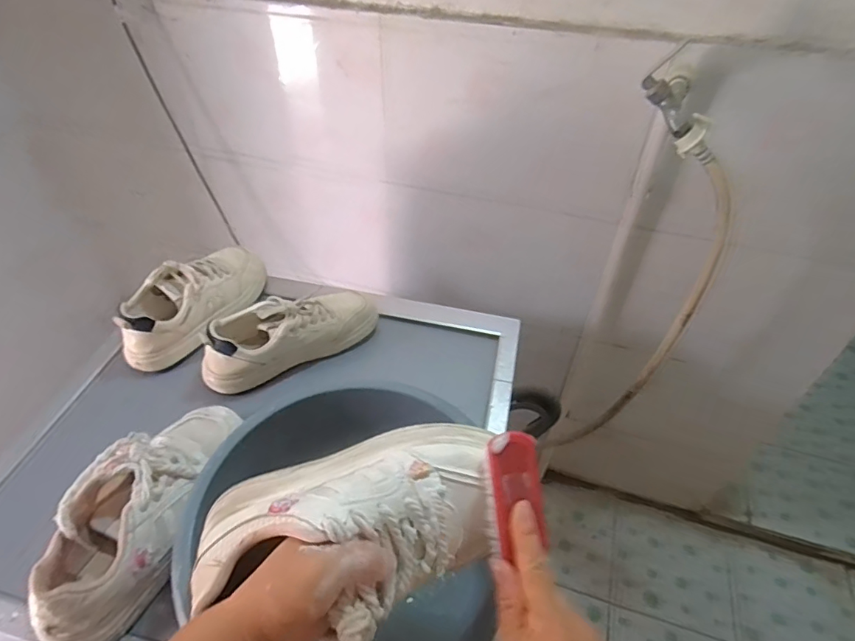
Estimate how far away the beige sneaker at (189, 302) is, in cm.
72.0
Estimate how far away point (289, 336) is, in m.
0.644
